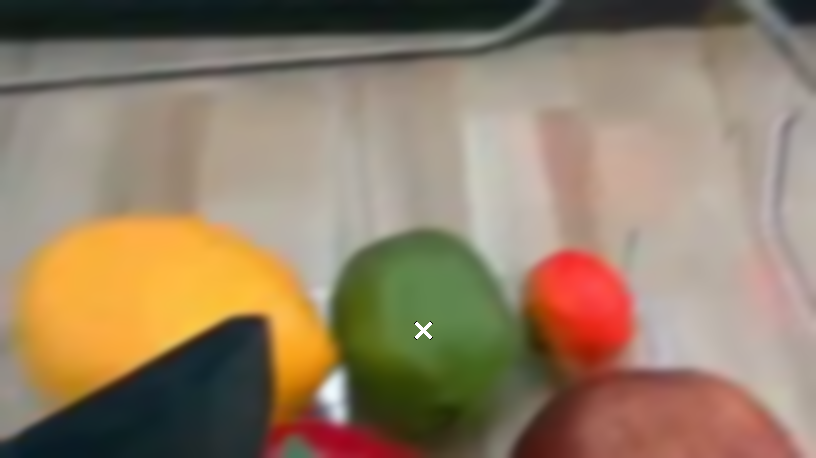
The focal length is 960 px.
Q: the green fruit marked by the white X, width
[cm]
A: To grasp the green fruit marked by the white X, the gripper must open about 4.3 cm.
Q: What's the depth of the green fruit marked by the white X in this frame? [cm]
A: The green fruit marked by the white X sits 22.6 cm from the camera.
